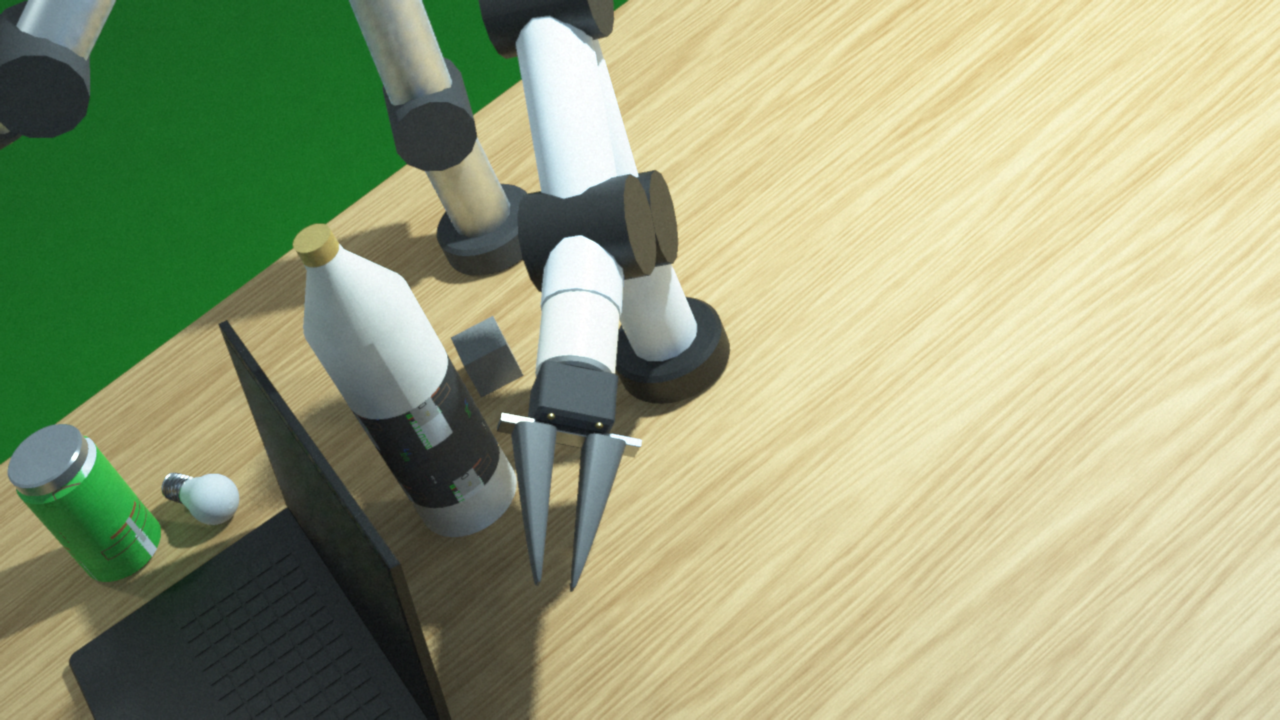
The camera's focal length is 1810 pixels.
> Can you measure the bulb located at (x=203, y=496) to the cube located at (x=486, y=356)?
28 cm
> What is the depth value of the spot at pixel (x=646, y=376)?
153 cm
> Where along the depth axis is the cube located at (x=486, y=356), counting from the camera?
160 cm
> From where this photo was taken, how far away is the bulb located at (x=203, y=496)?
159 cm
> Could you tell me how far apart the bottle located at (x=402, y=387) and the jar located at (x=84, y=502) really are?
34 cm
